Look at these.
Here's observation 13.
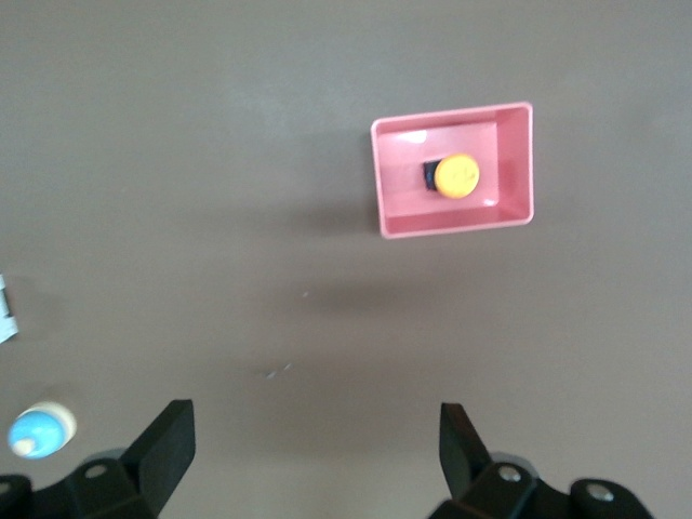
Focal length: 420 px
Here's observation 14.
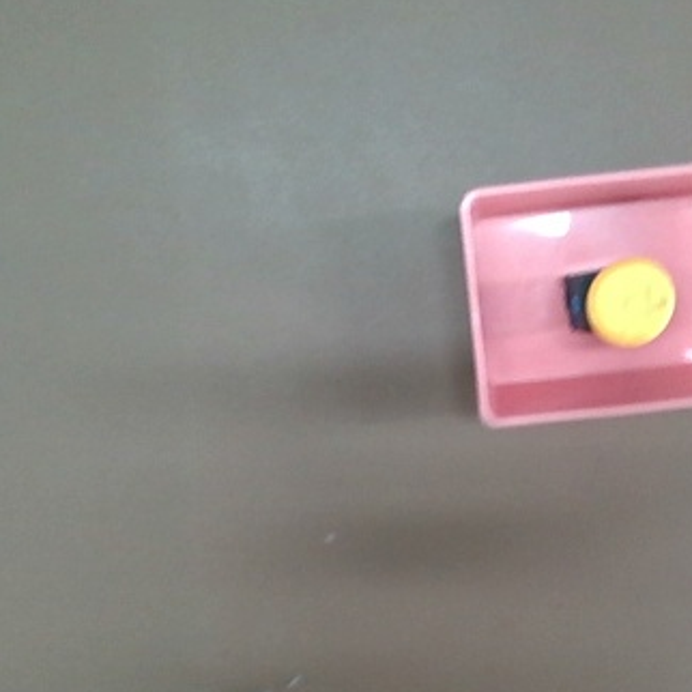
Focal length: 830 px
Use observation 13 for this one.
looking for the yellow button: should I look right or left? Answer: Right.
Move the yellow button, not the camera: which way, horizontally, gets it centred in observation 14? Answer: Left.
